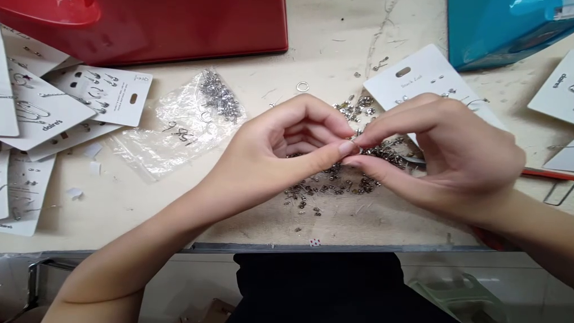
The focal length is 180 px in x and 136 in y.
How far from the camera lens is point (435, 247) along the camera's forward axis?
19.8cm

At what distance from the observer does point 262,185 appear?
103 millimetres

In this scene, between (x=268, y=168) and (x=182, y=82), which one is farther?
(x=182, y=82)

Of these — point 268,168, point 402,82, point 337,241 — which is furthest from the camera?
point 337,241

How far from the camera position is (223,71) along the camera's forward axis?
18.2 centimetres

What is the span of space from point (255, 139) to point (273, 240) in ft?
0.553

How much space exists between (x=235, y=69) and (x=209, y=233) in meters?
0.238

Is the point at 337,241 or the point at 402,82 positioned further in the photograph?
the point at 337,241

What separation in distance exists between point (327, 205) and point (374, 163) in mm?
101

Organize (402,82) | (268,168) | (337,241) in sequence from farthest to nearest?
(337,241) → (402,82) → (268,168)

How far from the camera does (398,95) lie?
170mm

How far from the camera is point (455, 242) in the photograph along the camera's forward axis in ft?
0.640

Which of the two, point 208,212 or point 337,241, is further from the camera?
point 337,241

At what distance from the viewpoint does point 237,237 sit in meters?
0.201

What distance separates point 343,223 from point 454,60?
0.230 m

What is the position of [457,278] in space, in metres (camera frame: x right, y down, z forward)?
(1.113, 1.024, 1.175)

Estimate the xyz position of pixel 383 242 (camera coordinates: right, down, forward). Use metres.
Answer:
(0.107, 0.119, 0.197)

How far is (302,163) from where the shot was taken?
0.352ft

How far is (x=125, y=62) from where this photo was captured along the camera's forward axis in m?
0.176

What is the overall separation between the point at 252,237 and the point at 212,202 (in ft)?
0.417

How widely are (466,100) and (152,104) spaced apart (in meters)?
0.303

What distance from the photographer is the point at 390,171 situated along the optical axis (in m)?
0.115

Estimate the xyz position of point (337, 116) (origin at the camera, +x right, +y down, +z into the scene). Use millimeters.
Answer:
(30, -35, 109)
